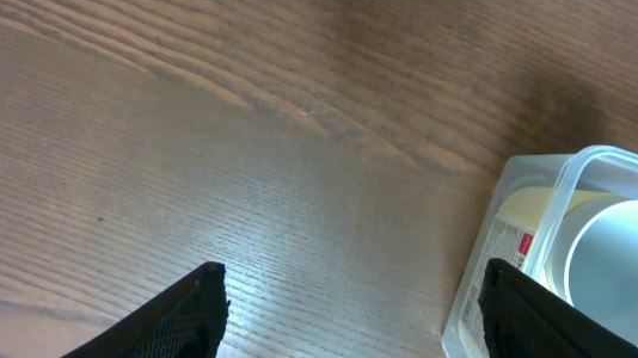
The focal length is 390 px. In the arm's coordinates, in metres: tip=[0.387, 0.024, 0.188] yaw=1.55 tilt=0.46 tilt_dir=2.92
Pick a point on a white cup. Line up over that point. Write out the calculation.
White cup: pixel (627, 260)
Spot straight below the gripper: (318, 187)
Gap right in the picture ≈ 0.187 m
Gap up in the picture ≈ -0.037 m
Picture right, in the arm's axes = (cos(yaw), sin(yaw)) = (cos(1.55), sin(1.55)) = (0.021, 1.000)
Picture up, in the arm's axes = (-sin(yaw), cos(yaw)) = (-1.000, 0.021)
Move = gap right × picture right + gap up × picture up = 0.187 × (0.021, 1.000) + (-0.037) × (-1.000, 0.021) = (0.041, 0.186) m
Goal = tip + move = (0.387, 0.024) + (0.041, 0.186) = (0.428, 0.210) m
Distance to move = √(0.041² + 0.186²) = 0.190 m
Lined up before moving (within 0.02 m)? 0.190 ≥ 0.02, so no
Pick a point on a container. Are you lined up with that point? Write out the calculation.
Container: pixel (548, 183)
Spot straight below the gripper: (318, 187)
Gap right in the picture ≈ 0.131 m
Gap up in the picture ≈ 0.012 m
Picture right, in the arm's axes = (cos(yaw), sin(yaw)) = (cos(1.55), sin(1.55)) = (0.021, 1.000)
Picture up, in the arm's axes = (-sin(yaw), cos(yaw)) = (-1.000, 0.021)
Move = gap right × picture right + gap up × picture up = 0.131 × (0.021, 1.000) + 0.012 × (-1.000, 0.021) = (-0.009, 0.131) m
Goal = tip + move = (0.387, 0.024) + (-0.009, 0.131) = (0.378, 0.155) m
Distance to move = √((-0.009)² + 0.131²) = 0.131 m
Lined up (within 0.02 m)? 0.131 ≥ 0.02, so no
